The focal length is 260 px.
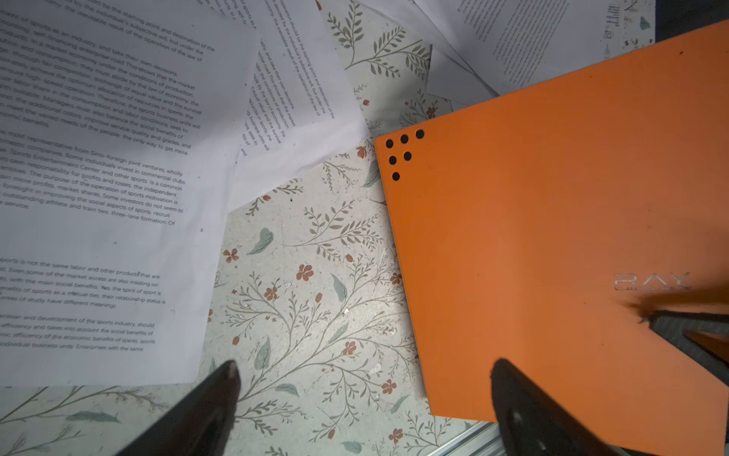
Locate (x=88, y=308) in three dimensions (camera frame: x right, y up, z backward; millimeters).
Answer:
(-215, -58, -198)

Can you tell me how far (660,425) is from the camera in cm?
20.6

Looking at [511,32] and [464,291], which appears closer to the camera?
[464,291]

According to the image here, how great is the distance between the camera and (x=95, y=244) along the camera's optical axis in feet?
0.642

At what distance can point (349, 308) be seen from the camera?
0.272m

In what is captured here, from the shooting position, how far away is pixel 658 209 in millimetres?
177

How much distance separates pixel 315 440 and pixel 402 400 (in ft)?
0.350

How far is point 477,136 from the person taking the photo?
0.213m

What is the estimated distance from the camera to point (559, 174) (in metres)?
0.195

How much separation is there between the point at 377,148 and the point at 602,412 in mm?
297

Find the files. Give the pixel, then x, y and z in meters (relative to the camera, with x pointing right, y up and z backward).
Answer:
(102, 166), at (-0.198, 0.044, -0.193)

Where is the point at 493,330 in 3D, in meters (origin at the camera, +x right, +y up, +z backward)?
(0.122, -0.091, -0.245)

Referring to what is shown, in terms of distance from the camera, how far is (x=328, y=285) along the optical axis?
10.30 inches

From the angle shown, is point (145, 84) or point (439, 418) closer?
point (145, 84)

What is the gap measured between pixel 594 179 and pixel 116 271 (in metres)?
0.370

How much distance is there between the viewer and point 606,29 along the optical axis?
385mm

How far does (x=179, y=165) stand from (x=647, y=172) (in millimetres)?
347

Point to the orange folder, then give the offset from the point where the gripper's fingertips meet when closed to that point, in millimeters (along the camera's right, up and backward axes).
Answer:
(551, 221), offset (150, 56, -111)

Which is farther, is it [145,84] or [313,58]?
[313,58]
